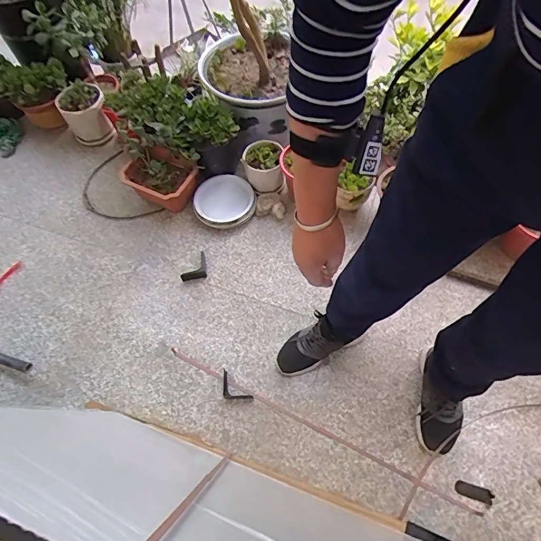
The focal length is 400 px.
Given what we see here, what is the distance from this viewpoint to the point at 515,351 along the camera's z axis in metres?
0.657

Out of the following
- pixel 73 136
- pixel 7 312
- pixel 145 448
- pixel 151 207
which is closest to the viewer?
pixel 145 448

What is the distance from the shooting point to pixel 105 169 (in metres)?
1.494

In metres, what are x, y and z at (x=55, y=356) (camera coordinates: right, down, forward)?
(-0.607, 0.242, 1.139)

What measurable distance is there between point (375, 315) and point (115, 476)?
62.5 cm

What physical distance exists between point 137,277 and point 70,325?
23.3 centimetres

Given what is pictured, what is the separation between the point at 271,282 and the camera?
3.982ft

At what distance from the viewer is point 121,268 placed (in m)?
1.272

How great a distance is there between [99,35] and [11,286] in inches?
41.36

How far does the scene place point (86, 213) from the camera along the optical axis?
139.3 cm

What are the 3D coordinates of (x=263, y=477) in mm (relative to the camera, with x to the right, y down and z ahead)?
(-17, 484, 944)

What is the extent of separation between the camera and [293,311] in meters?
1.165

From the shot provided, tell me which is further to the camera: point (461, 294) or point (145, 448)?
point (461, 294)

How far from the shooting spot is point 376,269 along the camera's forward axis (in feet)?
2.215

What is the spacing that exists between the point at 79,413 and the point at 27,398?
0.378m

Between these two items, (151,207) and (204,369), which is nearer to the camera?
(204,369)

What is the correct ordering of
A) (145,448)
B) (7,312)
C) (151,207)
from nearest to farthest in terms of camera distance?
(145,448) → (7,312) → (151,207)

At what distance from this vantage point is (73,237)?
1.355 metres

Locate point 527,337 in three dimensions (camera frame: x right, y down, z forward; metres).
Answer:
(0.403, 0.105, 0.633)

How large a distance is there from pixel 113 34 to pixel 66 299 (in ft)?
4.050

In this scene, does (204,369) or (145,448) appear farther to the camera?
(204,369)

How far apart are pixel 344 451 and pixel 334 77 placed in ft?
2.807

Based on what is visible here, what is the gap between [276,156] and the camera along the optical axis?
1285 mm
